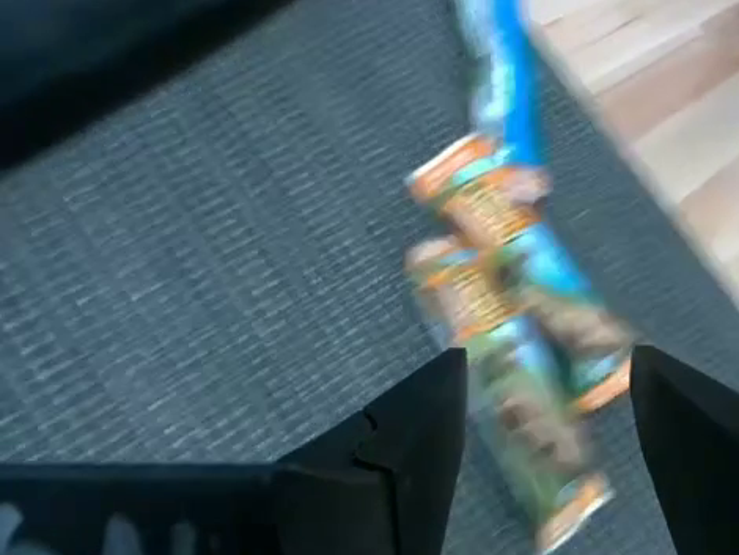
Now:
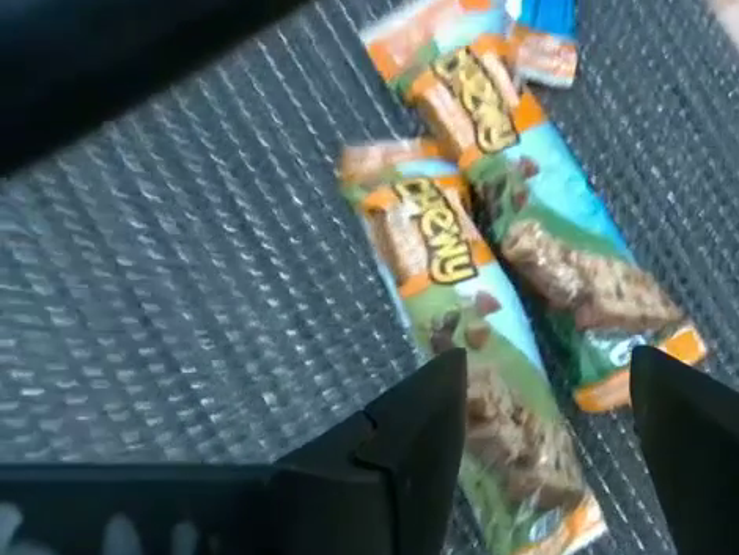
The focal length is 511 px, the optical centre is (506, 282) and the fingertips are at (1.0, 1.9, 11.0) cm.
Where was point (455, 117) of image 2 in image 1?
[474, 224]
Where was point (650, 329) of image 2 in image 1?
[614, 351]
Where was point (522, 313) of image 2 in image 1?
[535, 348]
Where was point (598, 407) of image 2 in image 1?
[590, 409]
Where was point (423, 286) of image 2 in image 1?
[467, 336]
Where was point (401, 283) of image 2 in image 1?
[452, 335]
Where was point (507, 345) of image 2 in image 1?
[528, 369]
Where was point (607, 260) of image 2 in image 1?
[585, 309]
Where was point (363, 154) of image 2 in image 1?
[419, 252]
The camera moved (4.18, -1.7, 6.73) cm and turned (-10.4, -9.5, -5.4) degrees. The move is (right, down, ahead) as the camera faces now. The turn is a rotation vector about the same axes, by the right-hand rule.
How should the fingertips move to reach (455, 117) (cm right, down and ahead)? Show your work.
In image 1: (474, 224)
Lens distortion: small
Without the rotation = (474, 224) rotated by (10.4, 9.5, 5.4) degrees = (570, 128)
Shift in x = 570 - 455 = 115 px
Pixels from centre = 570 - 506 = 64 px
Depth = (focal length * move right - pixels from centre * move ahead) / shift = (511 * 4.18 - 64 * 6.73) / 115 = (2135.98 - 430.72) / 115 = 1705.26 / 115 = 14.8 cm
Right of the camera = (x - centre x) * depth / focal length = (455 - 506) * 14.8 / 511 = -1.5 cm
Down from the camera = (y - centre y) * depth / focal length = (117 - 282) * 14.8 / 511 = -4.8 cm
Offset = (right, down, depth) - fingertips = (-1.5, -4.8, 14.8) - (1.0, 1.9, 11.0) = (-2.5, -6.7, 3.8) cm
Would the fingertips close on that exact spot? no
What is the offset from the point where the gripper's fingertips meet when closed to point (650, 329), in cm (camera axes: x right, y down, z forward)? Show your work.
In image 1: (614, 351)
Lens distortion: small
Without the rotation = (614, 351) rotated by (10.4, 9.5, 5.4) degrees = (702, 273)
Shift in y = 273 - 329 = -56 px
Pixels from centre = 273 - 282 = -9 px
Depth = (focal length * move down - pixels from centre * move ahead) / shift = (511 * (-1.7) - (-9) * 6.73) / (-56) = (-868.7 - (-60.57)) / (-56) = -808.13 / (-56) = 14.4 cm
Right of the camera = (x - centre x) * depth / focal length = (650 - 506) * 14.4 / 511 = 4.1 cm
Down from the camera = (y - centre y) * depth / focal length = (329 - 282) * 14.4 / 511 = 1.3 cm
Offset = (right, down, depth) - fingertips = (4.1, 1.3, 14.4) - (1.0, 1.9, 11.0) = (3.1, -0.6, 3.4) cm
Would the fingertips close on that exact spot? no
